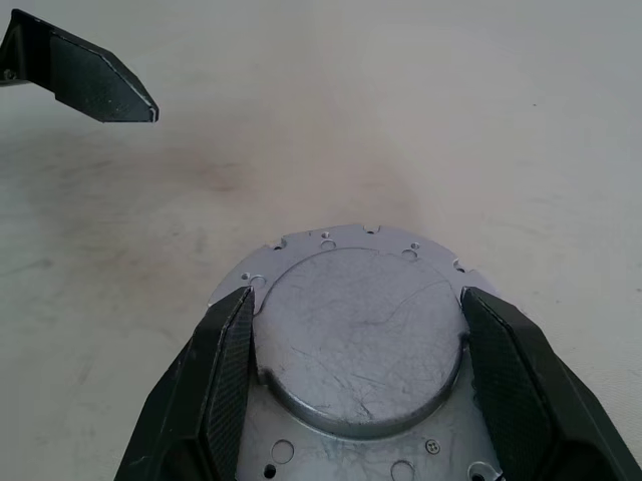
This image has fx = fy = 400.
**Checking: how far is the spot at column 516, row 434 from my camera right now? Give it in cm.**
It's 7.1 cm away.

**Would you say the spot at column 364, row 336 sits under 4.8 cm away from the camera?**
no

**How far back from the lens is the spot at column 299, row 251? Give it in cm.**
Estimated at 11.9 cm.

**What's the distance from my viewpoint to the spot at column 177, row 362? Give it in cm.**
7.3 cm, roughly.

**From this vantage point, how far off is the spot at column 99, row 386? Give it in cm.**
The camera is 12.5 cm from the spot at column 99, row 386.

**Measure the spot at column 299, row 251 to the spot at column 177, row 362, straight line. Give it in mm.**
Roughly 54 mm in a straight line.

